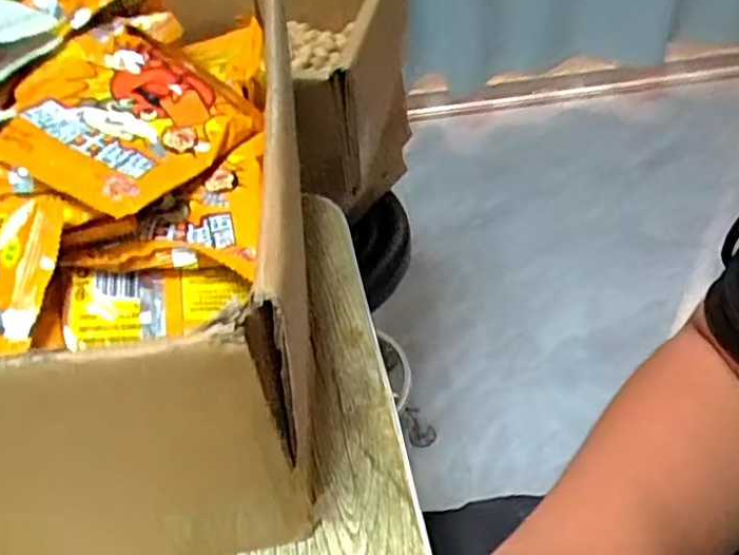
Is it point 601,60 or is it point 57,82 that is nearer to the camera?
point 57,82

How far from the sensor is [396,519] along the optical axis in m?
0.35

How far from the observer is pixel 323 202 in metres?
0.54

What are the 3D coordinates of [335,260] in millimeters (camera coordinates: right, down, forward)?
(-24, -12, 500)

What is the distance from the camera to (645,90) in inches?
86.56

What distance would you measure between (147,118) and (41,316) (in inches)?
4.41

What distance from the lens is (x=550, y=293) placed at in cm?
148.8

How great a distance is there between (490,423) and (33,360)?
1.08m

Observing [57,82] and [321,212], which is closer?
[57,82]

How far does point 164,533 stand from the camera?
1.065 ft

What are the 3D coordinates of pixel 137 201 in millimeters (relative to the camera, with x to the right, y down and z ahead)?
(-103, -34, 316)

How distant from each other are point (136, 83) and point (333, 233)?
0.20 meters

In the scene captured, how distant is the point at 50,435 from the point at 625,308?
1345mm

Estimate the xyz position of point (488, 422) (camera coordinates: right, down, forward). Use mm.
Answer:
(215, 261, 1243)

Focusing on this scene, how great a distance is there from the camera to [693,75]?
2201 mm

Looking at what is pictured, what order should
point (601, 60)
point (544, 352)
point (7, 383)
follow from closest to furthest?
point (7, 383), point (544, 352), point (601, 60)

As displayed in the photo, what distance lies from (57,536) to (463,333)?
3.778ft

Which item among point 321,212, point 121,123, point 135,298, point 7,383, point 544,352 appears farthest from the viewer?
point 544,352

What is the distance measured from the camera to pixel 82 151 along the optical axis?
0.34m

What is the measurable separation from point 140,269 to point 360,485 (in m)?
0.16

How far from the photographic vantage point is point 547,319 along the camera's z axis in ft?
4.72

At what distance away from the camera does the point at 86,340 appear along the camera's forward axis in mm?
305

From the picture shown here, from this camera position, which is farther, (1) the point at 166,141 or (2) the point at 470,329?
(2) the point at 470,329
